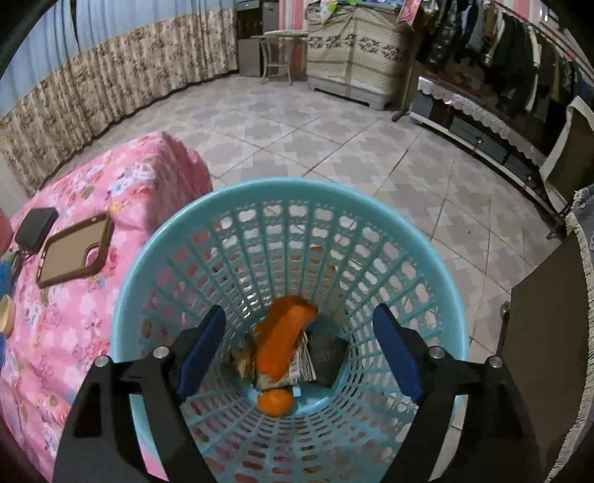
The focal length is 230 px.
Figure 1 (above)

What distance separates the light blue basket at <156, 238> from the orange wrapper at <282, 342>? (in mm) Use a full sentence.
Going straight from the light blue basket at <156, 238> to the orange wrapper at <282, 342> covers 186 millimeters.
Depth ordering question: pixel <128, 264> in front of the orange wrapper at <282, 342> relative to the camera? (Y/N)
Y
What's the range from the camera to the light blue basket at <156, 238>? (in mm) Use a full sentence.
The camera's distance to the light blue basket at <156, 238> comes out to 150 millimeters.
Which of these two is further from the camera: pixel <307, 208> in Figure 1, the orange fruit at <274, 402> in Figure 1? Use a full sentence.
Of pixel <307, 208> in Figure 1 and the orange fruit at <274, 402> in Figure 1, the one sitting further away is the orange fruit at <274, 402> in Figure 1.
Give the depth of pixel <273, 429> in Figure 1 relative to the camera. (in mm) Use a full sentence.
The depth at pixel <273, 429> in Figure 1 is 205 millimeters.
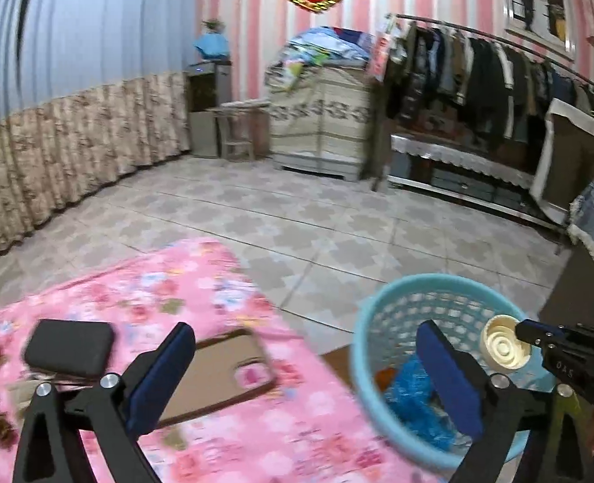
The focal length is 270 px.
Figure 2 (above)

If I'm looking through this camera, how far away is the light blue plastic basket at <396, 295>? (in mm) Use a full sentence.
The depth at the light blue plastic basket at <396, 295> is 306 millimeters.
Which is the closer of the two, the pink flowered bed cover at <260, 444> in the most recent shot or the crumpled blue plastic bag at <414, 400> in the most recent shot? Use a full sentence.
Out of the pink flowered bed cover at <260, 444> in the most recent shot and the crumpled blue plastic bag at <414, 400> in the most recent shot, closest to the camera is the pink flowered bed cover.
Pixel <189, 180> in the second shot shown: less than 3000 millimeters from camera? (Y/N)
Y
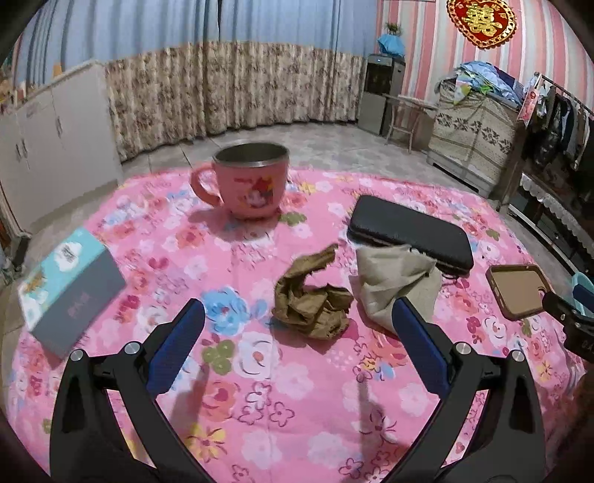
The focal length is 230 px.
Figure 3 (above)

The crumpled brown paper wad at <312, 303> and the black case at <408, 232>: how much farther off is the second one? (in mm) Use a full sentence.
Along the depth axis, the black case at <408, 232> lies beyond the crumpled brown paper wad at <312, 303> by 87 millimeters.
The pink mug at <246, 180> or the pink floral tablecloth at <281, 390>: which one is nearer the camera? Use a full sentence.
Between the pink mug at <246, 180> and the pink floral tablecloth at <281, 390>, the one closer to the camera is the pink floral tablecloth.
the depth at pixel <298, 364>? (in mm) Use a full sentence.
Pixel <298, 364> lies at roughly 135 millimeters from the camera.
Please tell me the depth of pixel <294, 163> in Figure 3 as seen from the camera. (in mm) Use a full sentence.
In camera coordinates, pixel <294, 163> in Figure 3 has a depth of 1547 millimeters.
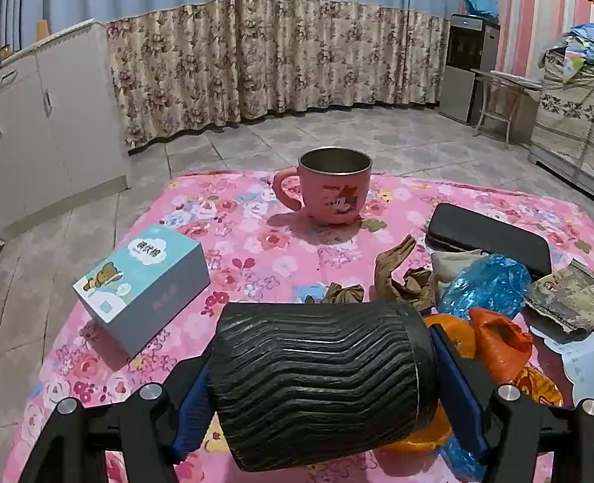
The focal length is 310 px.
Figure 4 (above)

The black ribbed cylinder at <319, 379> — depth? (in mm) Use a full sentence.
The black ribbed cylinder at <319, 379> is at a depth of 83 millimeters.
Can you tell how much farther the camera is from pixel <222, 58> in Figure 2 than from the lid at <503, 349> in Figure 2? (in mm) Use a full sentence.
Pixel <222, 58> in Figure 2 is farther from the camera than the lid at <503, 349> in Figure 2 by 2030 millimeters.
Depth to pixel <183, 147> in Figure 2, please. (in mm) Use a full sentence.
The camera's distance to pixel <183, 147> in Figure 2 comes out to 2691 millimeters.
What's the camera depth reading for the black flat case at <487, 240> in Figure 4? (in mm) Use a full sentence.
Seen from the camera, the black flat case at <487, 240> in Figure 4 lies at a depth of 301 millimeters.
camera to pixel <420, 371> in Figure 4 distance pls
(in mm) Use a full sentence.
Measured from the camera, pixel <420, 371> in Figure 4 is 85 millimeters away.
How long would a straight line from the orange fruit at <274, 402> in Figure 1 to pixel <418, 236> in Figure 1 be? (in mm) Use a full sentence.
Measured in 3D, the distance from the orange fruit at <274, 402> in Figure 1 to pixel <418, 236> in Figure 1 is 258 millimeters.
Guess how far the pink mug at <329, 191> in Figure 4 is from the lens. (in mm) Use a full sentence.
Seen from the camera, the pink mug at <329, 191> in Figure 4 lies at a depth of 313 millimeters.
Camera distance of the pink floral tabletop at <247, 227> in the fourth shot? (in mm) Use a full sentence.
The distance from the camera to the pink floral tabletop at <247, 227> in the fourth shot is 357 millimeters.
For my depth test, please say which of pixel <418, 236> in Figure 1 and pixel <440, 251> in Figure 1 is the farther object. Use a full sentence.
Given pixel <418, 236> in Figure 1 and pixel <440, 251> in Figure 1, the farther one from the lens is pixel <440, 251> in Figure 1.
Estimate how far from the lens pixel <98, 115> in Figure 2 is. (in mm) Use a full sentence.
Along the camera's viewing axis, pixel <98, 115> in Figure 2 is 1711 millimeters out.
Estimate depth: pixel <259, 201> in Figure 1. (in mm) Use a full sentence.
The depth of pixel <259, 201> in Figure 1 is 195 millimeters.
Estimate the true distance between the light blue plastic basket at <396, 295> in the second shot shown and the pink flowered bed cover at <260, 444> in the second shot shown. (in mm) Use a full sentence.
The light blue plastic basket at <396, 295> in the second shot shown and the pink flowered bed cover at <260, 444> in the second shot shown sit about 223 millimeters from each other.
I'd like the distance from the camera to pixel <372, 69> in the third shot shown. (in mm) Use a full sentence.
The picture puts pixel <372, 69> in the third shot shown at a depth of 2090 millimeters.
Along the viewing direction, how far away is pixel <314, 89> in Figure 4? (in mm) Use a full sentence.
From the lens, pixel <314, 89> in Figure 4 is about 2295 millimeters away.
